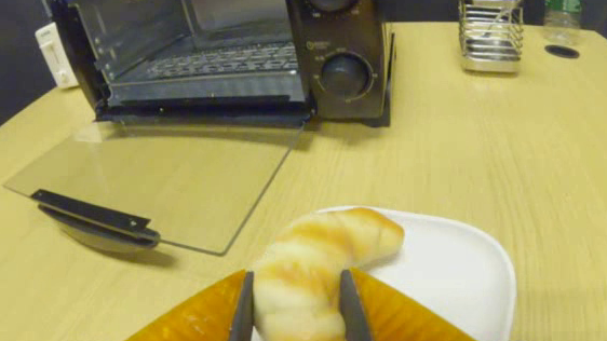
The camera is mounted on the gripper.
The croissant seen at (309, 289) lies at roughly 12.3 cm from the camera.
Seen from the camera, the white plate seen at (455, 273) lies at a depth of 15.9 cm.
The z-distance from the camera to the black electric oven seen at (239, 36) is 45.2 cm.
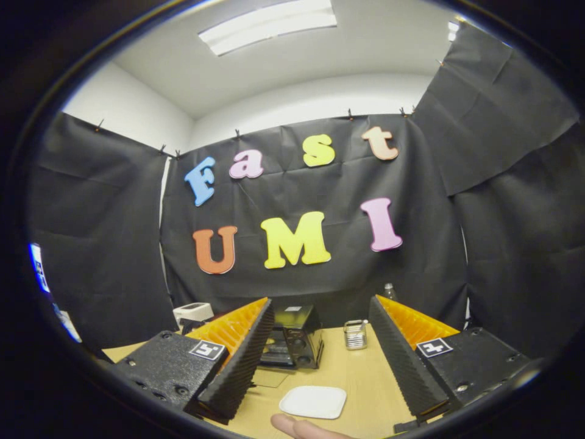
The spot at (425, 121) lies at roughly 90.0 cm from the camera.
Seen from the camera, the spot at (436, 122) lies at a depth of 77.9 cm.
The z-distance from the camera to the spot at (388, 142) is 106.6 cm.
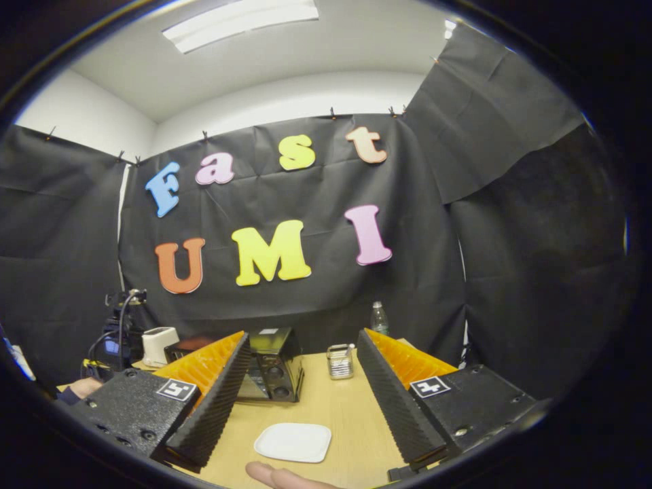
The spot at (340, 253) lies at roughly 96.1 cm from the camera.
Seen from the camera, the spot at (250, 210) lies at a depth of 100.4 cm.
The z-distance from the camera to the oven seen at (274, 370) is 37.9 cm.
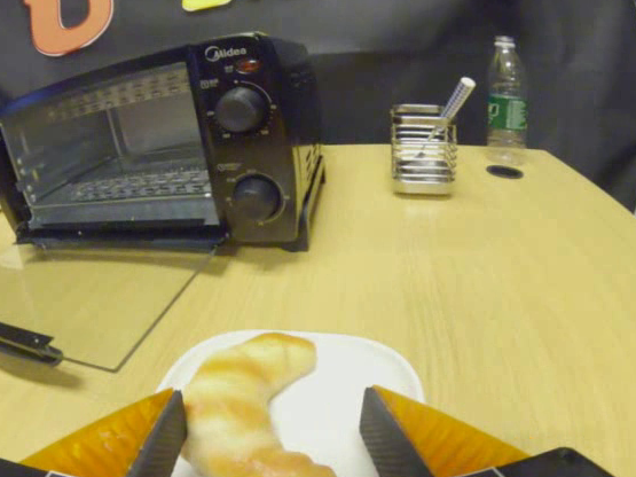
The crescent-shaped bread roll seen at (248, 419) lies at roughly 12.6 cm from the camera.
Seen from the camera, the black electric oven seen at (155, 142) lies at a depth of 46.7 cm.
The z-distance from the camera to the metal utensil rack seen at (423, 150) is 39.3 cm.
